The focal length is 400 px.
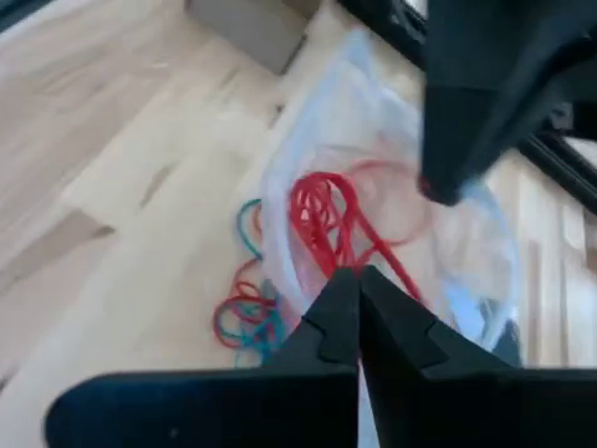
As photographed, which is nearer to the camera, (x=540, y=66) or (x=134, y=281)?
(x=540, y=66)

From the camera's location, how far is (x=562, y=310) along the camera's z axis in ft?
1.47

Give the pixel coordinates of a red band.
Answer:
(391, 259)

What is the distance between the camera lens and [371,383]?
0.280 ft

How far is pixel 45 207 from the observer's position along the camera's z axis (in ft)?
0.82

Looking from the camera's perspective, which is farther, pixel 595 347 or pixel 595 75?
pixel 595 347

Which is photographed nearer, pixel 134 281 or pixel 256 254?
pixel 134 281

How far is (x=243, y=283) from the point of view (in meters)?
0.29

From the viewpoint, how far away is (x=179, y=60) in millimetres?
340

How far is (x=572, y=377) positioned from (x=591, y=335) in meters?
0.54

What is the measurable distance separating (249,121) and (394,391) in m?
0.31

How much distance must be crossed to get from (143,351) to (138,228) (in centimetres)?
7.9

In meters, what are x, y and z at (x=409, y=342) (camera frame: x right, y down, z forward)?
(0.019, 0.020, 0.066)

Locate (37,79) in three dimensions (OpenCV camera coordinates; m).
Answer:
(-0.175, -0.097, 0.279)

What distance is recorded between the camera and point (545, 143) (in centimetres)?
56.1

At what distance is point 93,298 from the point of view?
24.3 centimetres

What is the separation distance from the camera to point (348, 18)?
479mm

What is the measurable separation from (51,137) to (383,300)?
26.6cm
